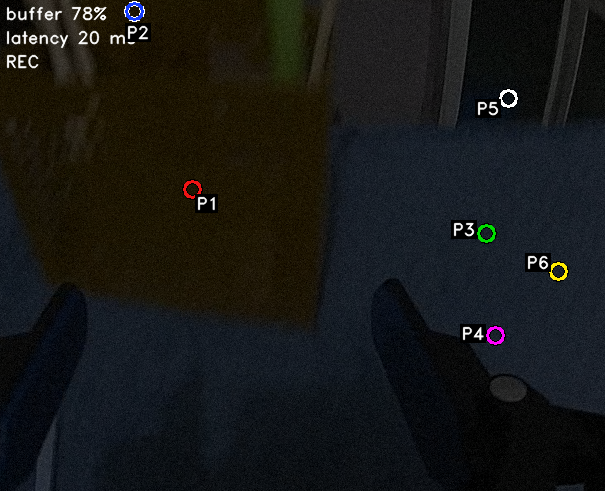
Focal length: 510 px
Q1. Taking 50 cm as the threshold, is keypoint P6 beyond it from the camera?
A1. no

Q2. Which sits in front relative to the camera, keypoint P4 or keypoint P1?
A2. keypoint P1

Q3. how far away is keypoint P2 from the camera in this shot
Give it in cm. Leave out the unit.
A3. 22

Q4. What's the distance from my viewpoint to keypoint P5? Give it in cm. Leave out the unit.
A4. 115

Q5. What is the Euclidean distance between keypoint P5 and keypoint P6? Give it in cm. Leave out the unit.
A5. 101

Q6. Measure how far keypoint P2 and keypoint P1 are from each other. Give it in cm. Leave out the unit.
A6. 10

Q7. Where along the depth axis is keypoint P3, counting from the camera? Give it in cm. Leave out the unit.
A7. 31

